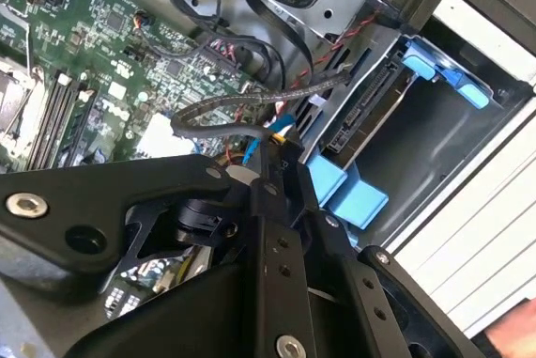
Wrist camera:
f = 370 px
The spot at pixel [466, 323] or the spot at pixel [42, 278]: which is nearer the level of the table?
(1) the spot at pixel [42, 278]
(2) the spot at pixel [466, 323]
(2)
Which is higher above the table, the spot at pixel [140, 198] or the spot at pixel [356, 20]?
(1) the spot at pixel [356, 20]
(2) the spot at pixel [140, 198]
(2)
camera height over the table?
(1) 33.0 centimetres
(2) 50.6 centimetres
(1)
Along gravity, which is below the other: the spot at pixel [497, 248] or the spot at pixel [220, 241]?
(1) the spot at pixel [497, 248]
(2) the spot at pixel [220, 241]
(1)
